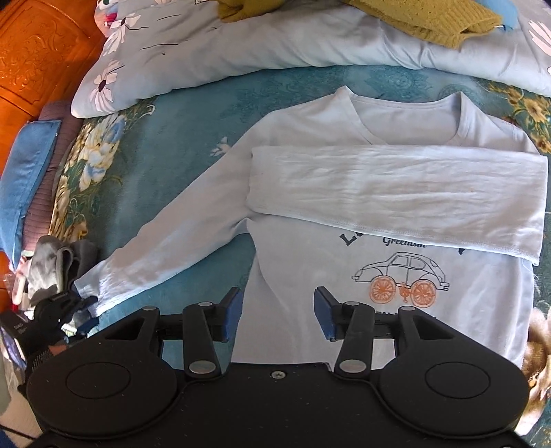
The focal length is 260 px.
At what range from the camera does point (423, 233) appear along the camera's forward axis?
22.3 cm

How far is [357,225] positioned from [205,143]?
0.236 m

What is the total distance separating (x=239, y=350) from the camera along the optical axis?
0.828 feet

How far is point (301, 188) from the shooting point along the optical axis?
273 mm

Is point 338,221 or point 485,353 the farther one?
point 338,221

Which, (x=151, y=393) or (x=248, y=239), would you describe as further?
(x=248, y=239)

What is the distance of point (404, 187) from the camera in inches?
9.38

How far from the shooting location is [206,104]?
0.359 meters

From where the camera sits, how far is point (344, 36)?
0.854 ft

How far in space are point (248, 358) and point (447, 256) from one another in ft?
0.749

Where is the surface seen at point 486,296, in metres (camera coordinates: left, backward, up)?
(-0.204, -0.189, -0.064)

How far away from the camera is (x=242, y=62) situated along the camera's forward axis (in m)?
0.327

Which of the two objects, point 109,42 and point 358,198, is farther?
point 109,42

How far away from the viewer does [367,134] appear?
26.7 cm

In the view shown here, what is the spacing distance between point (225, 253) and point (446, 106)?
0.324 metres

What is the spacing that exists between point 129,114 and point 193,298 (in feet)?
1.377

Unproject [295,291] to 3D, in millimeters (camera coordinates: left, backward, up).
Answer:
(-15, -252, -59)

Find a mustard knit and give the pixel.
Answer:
(430,20)

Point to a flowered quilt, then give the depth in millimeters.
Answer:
[206, 51], 328 millimeters

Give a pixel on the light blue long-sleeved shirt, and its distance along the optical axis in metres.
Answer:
(344, 275), 0.242 metres
